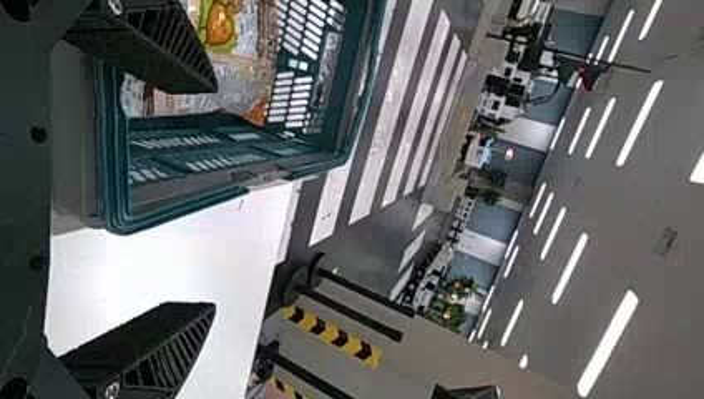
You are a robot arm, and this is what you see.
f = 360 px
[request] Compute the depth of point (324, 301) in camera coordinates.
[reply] 2.58 m
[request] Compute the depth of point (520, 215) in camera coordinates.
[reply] 14.37 m
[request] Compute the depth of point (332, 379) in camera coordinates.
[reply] 2.69 m
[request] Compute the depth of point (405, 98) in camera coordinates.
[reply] 3.63 m
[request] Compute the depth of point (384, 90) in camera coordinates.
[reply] 3.03 m
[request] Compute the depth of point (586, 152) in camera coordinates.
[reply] 7.74 m
